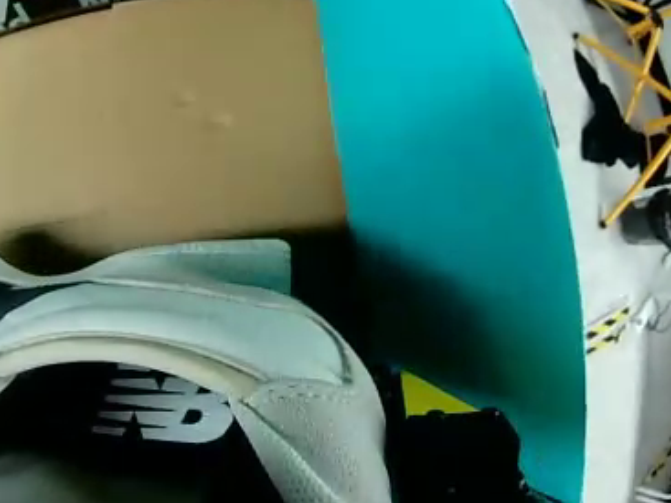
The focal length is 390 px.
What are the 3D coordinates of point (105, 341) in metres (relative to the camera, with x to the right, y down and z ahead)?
(-0.050, 0.019, 0.072)

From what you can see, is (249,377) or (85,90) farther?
(85,90)

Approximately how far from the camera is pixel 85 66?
0.180 m

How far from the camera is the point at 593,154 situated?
1369 millimetres

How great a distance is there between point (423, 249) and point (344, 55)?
118 millimetres

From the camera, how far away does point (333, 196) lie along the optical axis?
224 mm

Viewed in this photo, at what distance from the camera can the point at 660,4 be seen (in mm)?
1338

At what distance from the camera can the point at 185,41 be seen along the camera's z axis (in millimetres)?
199

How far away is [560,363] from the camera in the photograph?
94 mm

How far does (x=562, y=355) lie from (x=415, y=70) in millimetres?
114

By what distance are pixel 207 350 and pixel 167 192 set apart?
15.1cm

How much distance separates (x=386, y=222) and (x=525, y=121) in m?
0.096

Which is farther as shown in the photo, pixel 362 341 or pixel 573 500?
pixel 362 341

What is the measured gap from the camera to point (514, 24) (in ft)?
0.280

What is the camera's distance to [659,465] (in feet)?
5.368

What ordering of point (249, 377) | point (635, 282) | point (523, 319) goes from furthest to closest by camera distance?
point (635, 282) > point (523, 319) > point (249, 377)

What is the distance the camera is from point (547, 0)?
1.400 meters

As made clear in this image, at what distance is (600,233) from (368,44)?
1.665 metres

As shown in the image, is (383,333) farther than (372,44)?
Yes

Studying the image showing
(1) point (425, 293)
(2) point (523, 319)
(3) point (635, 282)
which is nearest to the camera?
(2) point (523, 319)

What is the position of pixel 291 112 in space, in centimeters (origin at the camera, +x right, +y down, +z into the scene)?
(-2.7, -8.1, 21.8)

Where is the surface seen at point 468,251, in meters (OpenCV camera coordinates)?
(0.046, 0.000, 0.127)
